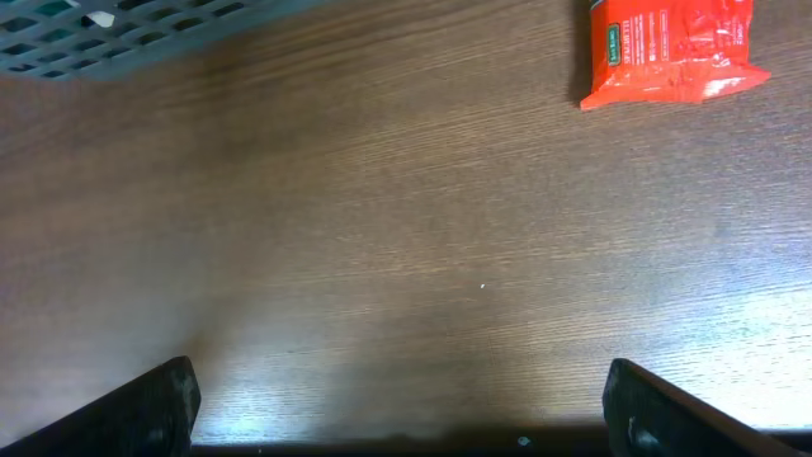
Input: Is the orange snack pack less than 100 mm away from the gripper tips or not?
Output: no
